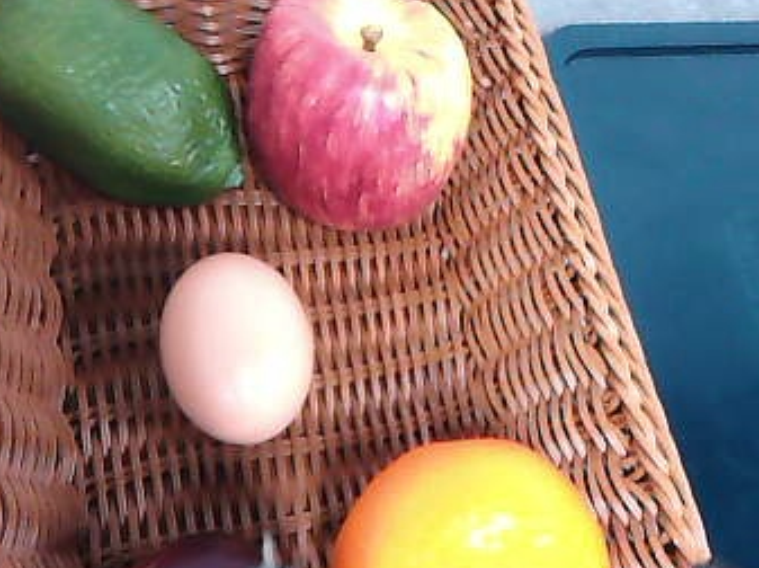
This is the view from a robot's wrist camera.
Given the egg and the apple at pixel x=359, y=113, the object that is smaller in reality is the egg.
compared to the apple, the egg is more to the left in this shot.
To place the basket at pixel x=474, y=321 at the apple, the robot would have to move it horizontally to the left in the image.
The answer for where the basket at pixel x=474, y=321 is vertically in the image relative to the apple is down.
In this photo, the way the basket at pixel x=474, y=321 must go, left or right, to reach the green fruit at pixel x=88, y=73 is left.
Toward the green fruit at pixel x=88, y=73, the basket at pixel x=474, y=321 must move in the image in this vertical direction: up.
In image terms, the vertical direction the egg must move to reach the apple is up.
